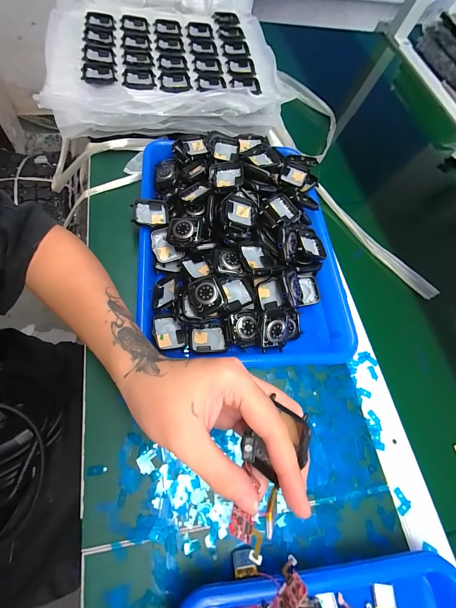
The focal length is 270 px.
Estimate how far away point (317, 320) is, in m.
0.312
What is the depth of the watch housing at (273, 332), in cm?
29.2
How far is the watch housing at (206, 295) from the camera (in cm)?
29.5
